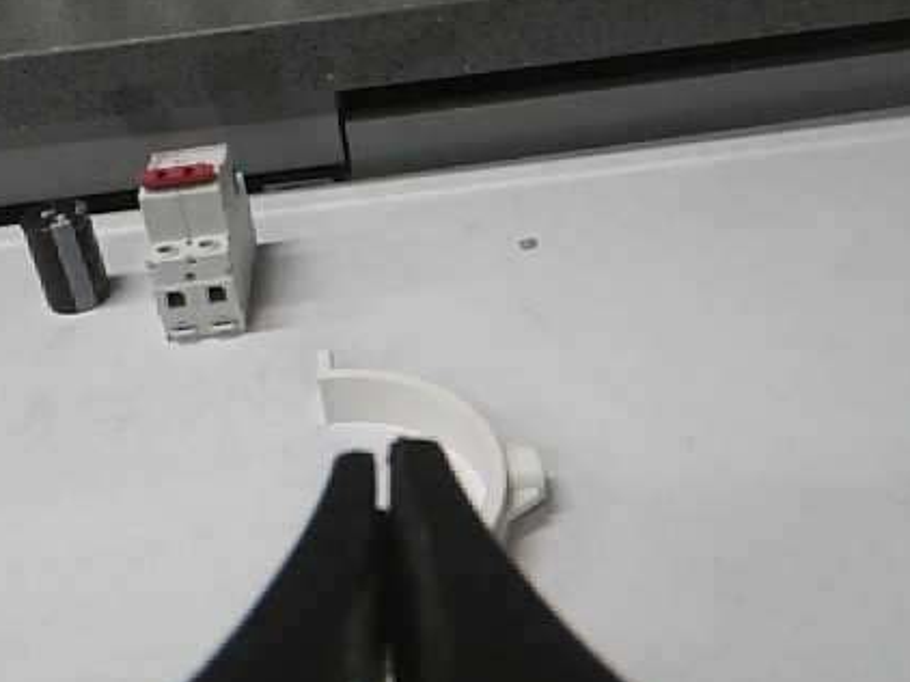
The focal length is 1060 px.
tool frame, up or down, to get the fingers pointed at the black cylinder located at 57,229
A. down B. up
A
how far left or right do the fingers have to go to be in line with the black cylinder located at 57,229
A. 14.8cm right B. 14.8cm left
B
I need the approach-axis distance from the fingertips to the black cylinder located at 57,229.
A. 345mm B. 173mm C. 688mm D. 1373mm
A
